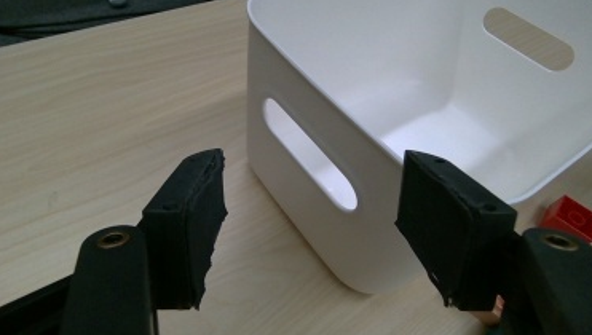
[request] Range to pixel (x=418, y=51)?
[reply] around 37.1 cm
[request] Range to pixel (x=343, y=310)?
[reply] around 24.7 cm
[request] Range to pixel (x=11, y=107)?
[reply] around 30.8 cm
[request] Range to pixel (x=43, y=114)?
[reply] around 30.8 cm
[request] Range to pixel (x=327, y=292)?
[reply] around 25.3 cm
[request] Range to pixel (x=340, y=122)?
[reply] around 15.8 cm
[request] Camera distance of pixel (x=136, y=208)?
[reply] around 26.8 cm
